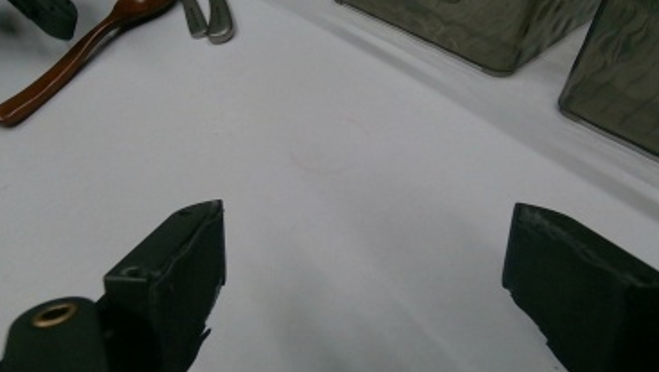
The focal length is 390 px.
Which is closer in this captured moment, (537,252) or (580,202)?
(537,252)

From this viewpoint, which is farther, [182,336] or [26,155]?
[26,155]

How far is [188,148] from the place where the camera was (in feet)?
0.654

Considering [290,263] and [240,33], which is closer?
[290,263]

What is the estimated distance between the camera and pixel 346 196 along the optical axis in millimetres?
169

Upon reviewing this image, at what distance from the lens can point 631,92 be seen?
163 millimetres

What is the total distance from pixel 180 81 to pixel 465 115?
6.55 inches

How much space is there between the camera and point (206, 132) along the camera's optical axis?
8.12 inches

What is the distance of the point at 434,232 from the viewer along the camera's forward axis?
154mm

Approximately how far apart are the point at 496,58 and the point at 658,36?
0.071 m

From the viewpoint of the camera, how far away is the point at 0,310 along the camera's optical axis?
0.150m

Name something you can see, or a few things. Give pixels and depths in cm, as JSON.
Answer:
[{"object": "spoon", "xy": [80, 54], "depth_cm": 25.5}]

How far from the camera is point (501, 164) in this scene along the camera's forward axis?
0.173m

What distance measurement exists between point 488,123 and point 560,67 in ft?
0.209

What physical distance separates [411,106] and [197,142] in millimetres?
112

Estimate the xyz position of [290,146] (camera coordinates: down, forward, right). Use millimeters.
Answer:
(-19, 193, -19)

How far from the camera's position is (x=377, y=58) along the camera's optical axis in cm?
23.3

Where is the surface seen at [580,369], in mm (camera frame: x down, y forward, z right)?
(34, 72, 46)
